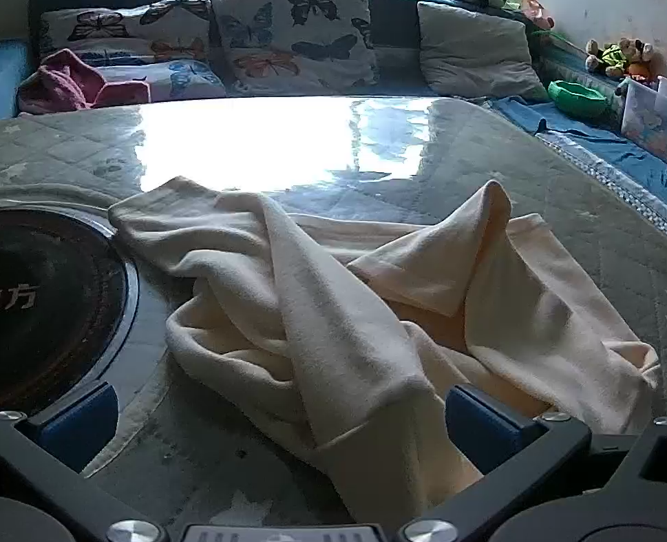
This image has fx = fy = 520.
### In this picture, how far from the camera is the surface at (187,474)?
191mm

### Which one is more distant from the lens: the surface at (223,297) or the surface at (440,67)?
the surface at (440,67)

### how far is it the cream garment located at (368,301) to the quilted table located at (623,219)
365mm

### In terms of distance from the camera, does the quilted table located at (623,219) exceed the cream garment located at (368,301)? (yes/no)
yes

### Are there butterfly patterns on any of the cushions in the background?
Yes, some of the cushions have butterflies printed on them.

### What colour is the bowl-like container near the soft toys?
The container is bright green.

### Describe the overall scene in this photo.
A crumpled piece of fabric lies on a covered table, next to a round dark panel on the left, with gripper fingers visible at the bottom. Behind the table is seating with cushions, and some soft toys sit in the upper right. Bright light reflects off the far part of the table.

